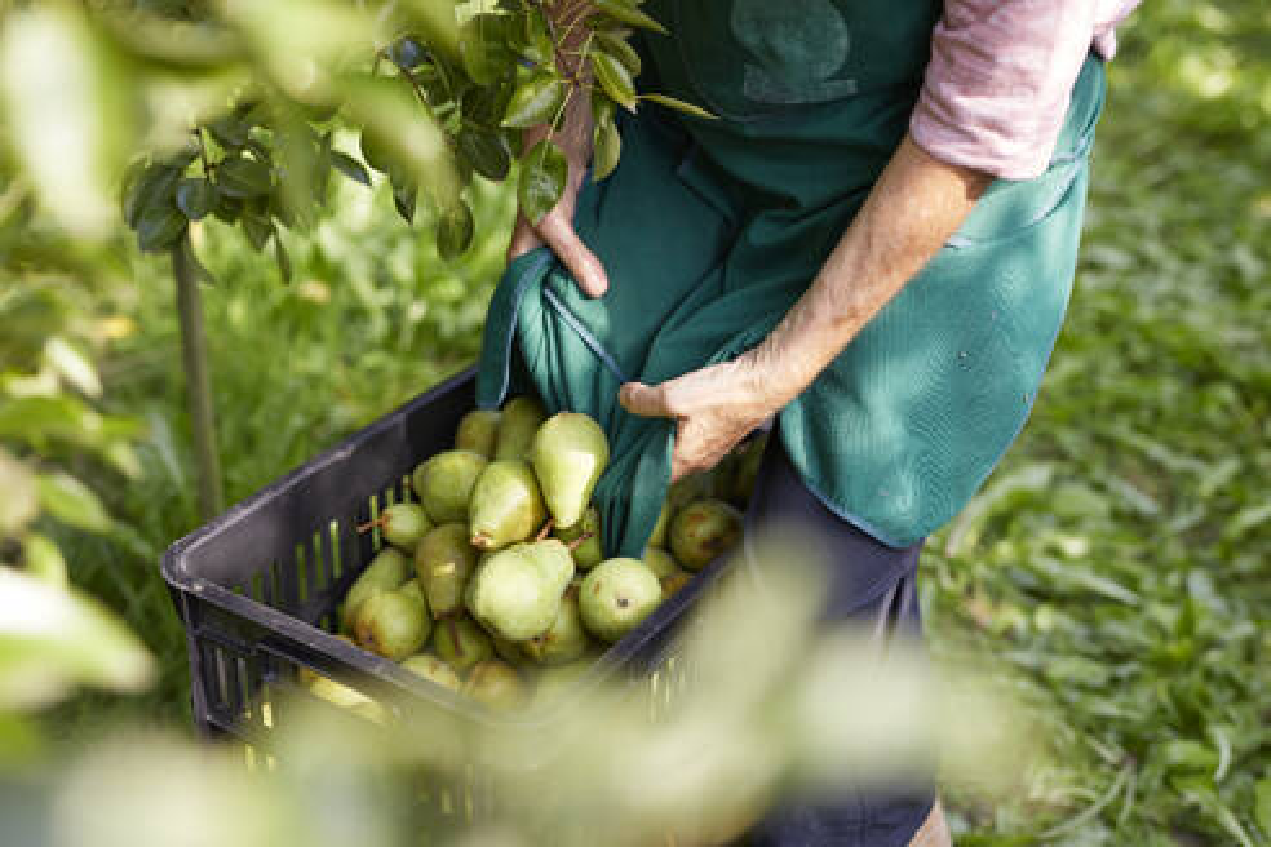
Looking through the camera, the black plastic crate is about 5.5 feet away.
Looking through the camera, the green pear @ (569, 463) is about 5.3 feet away.
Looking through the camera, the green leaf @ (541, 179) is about 4.9 feet away.
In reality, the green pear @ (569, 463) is 0.2 feet wide.
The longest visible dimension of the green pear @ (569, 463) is 0.3 feet.
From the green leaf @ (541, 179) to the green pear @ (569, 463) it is 0.8 feet.
